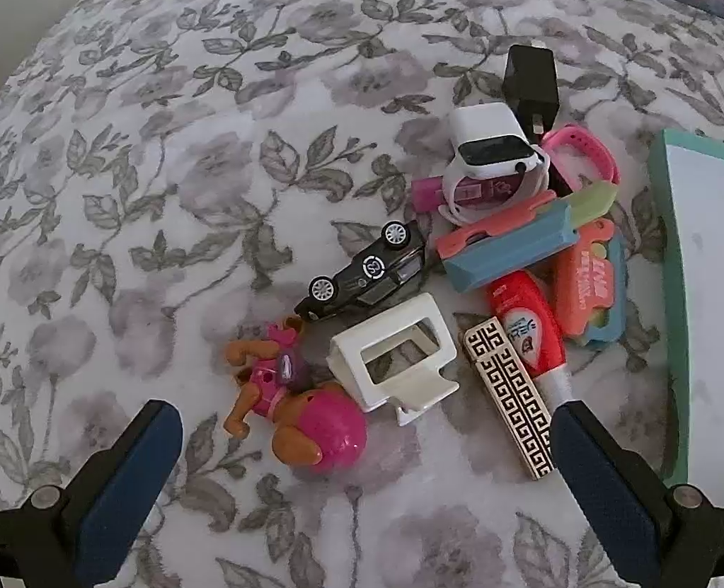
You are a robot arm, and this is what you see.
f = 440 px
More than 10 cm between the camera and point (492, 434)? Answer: Yes
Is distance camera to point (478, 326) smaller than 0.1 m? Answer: No
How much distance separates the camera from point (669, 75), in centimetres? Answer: 27.2 cm
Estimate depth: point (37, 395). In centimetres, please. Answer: 23.5 cm
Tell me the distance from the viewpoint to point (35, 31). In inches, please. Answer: 22.9 in
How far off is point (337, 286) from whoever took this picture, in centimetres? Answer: 20.4 cm
